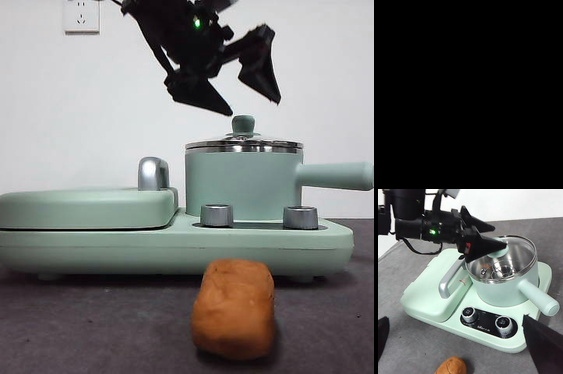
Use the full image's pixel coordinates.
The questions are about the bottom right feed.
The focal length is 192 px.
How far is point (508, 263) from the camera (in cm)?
44.3
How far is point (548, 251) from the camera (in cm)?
60.3
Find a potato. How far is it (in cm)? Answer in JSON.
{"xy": [450, 368], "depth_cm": 38.7}
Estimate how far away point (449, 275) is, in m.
0.480
